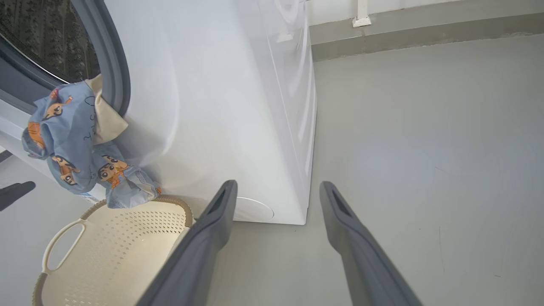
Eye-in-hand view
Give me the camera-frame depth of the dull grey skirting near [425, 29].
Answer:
26.9 inches, roughly.
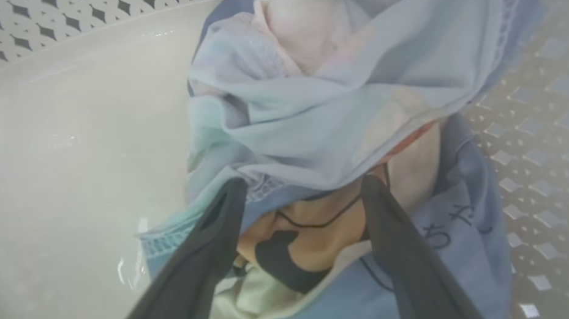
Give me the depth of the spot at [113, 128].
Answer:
6.2 inches, roughly.
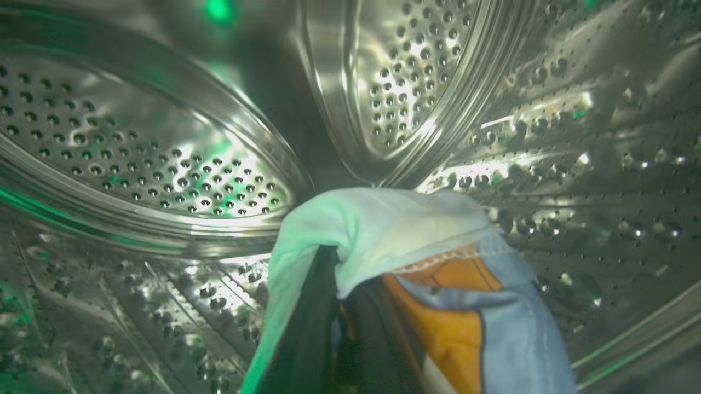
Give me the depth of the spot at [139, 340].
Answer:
7.7 inches, roughly.
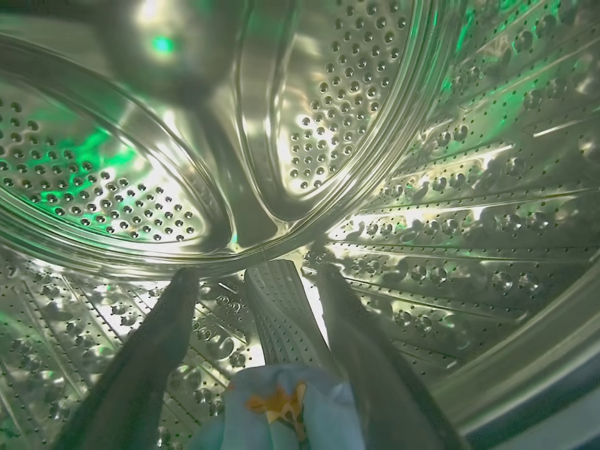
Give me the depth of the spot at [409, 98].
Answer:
11.1 inches, roughly.
